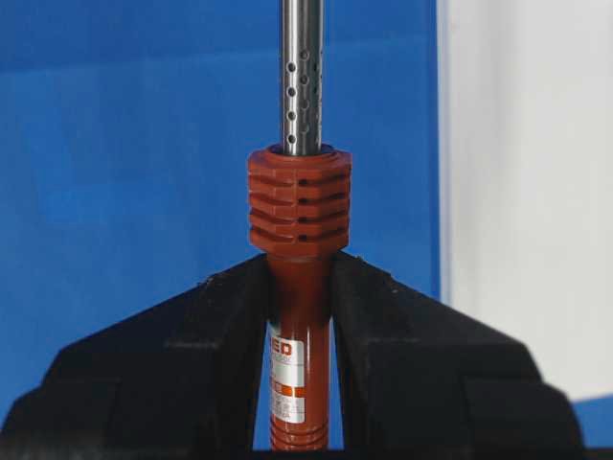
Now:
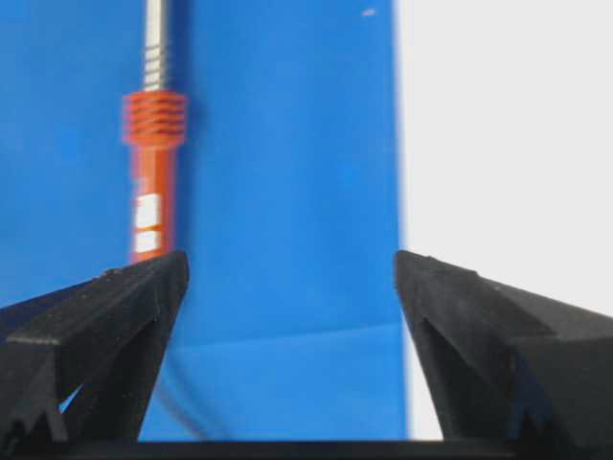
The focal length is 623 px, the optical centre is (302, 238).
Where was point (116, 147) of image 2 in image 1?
out of view
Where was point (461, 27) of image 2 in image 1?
out of view
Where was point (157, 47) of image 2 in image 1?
out of view
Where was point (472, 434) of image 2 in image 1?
on the gripper
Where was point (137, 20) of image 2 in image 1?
out of view
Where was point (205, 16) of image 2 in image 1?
out of view
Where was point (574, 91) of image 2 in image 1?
out of view
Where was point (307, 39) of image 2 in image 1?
out of view
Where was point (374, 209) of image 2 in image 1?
out of view
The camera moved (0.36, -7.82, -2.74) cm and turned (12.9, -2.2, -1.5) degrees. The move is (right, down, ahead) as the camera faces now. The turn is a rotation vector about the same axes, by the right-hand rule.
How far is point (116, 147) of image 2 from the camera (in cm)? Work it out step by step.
In image 1: out of view, so can't triangulate
Depth ≈ 29.7 cm
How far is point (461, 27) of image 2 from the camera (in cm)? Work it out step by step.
In image 1: out of view, so can't triangulate
Depth ≈ 30.9 cm
